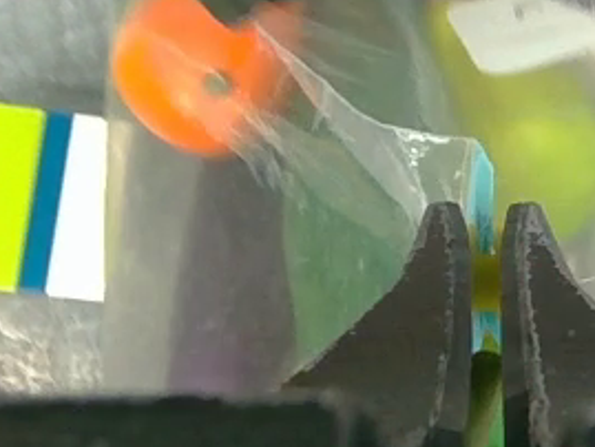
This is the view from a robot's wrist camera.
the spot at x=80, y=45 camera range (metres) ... 0.384
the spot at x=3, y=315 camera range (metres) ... 0.393
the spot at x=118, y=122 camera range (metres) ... 0.361
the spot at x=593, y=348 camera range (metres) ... 0.087
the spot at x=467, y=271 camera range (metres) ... 0.112
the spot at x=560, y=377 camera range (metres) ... 0.080
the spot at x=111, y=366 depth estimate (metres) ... 0.398
